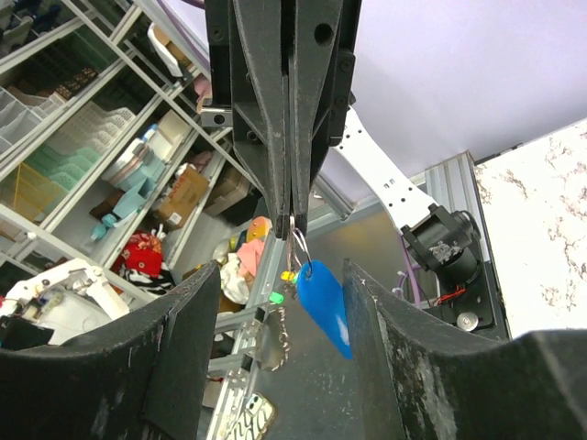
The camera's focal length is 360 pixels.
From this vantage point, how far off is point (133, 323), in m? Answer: ~0.085 metres
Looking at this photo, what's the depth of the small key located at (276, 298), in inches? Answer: ~33.9 inches
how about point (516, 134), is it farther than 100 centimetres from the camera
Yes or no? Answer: no
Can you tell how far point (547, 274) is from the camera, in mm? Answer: ~489 millimetres
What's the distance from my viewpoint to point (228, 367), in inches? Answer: ~31.3 inches
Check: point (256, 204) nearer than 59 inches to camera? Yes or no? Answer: no
